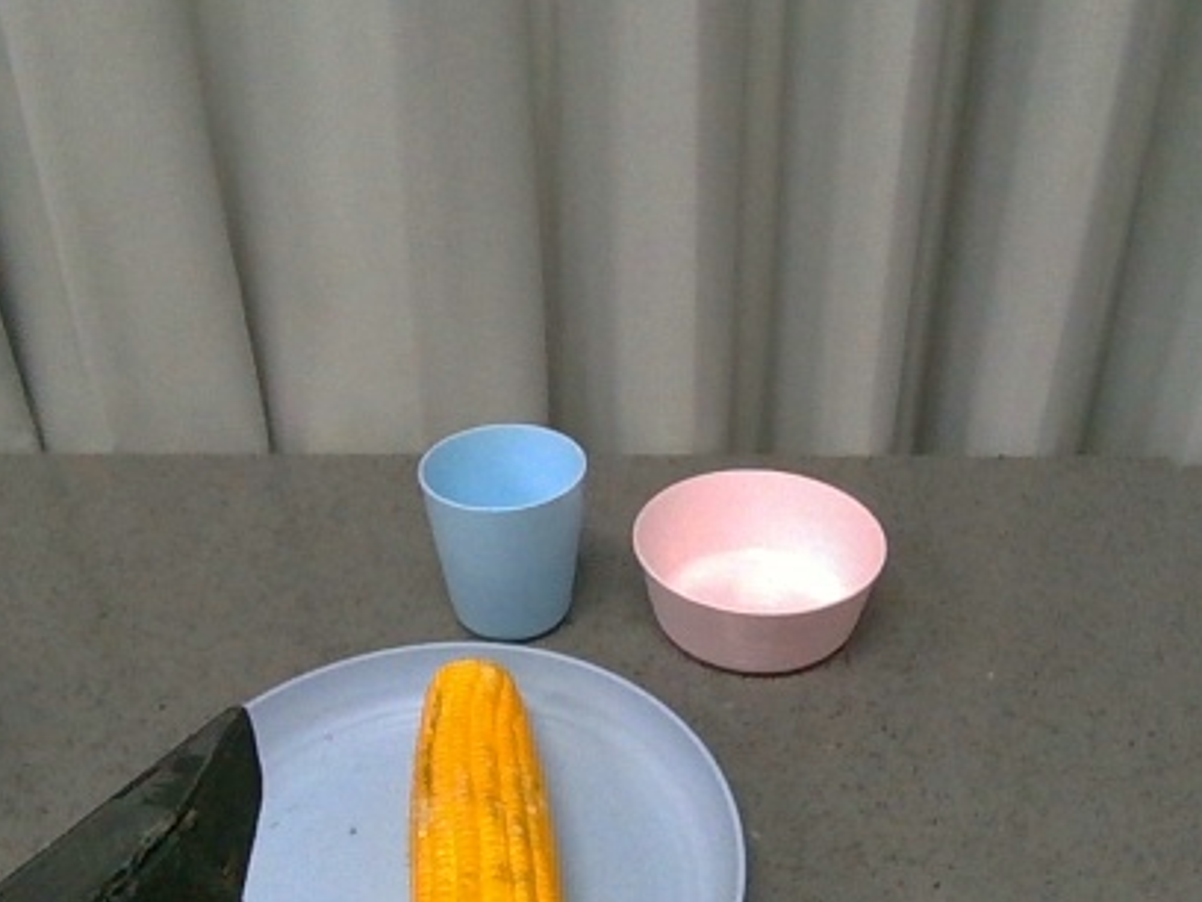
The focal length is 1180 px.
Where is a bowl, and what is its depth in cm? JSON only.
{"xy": [761, 561], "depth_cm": 60.7}
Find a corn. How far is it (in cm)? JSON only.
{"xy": [487, 888], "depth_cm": 37.2}
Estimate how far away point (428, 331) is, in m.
0.676
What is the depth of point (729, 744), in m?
0.501
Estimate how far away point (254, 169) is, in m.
0.645
